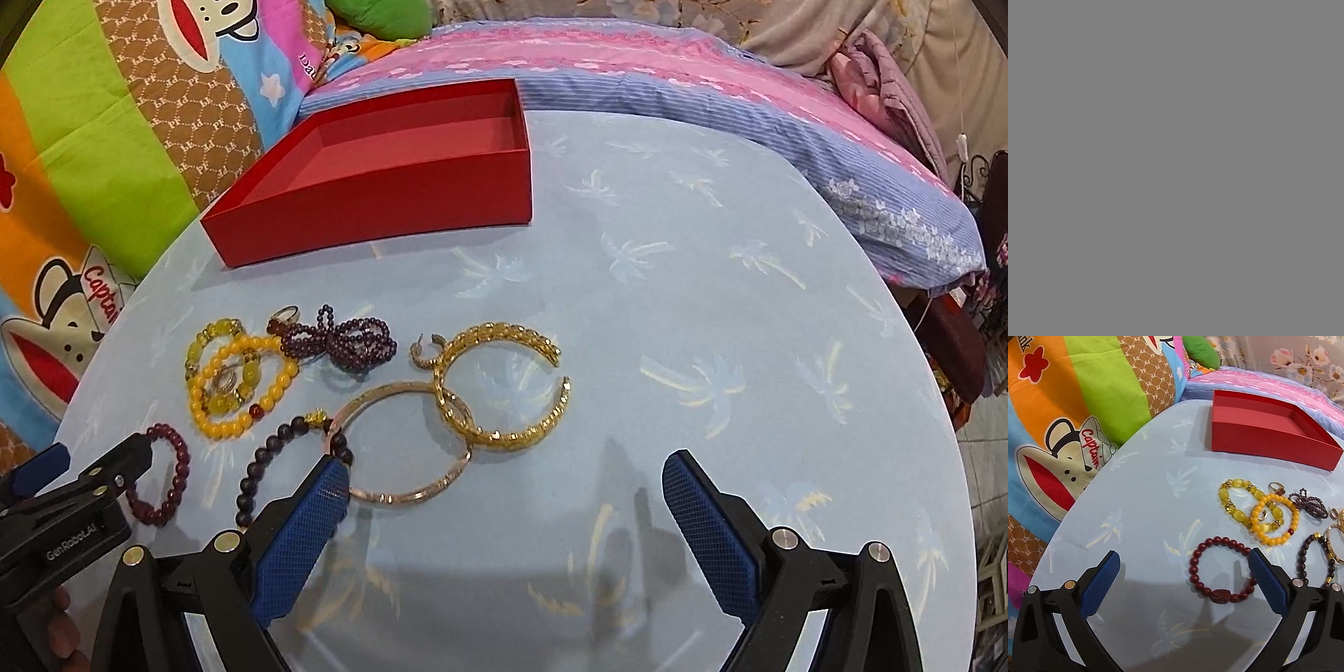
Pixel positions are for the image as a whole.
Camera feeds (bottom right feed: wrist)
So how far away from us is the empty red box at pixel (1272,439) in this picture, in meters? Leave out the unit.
0.182

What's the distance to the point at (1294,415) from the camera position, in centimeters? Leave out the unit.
29.6

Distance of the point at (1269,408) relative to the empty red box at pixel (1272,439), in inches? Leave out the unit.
9.6

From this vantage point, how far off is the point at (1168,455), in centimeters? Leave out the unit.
23.0

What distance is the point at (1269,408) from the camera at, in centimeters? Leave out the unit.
31.9

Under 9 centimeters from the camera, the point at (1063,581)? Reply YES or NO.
NO

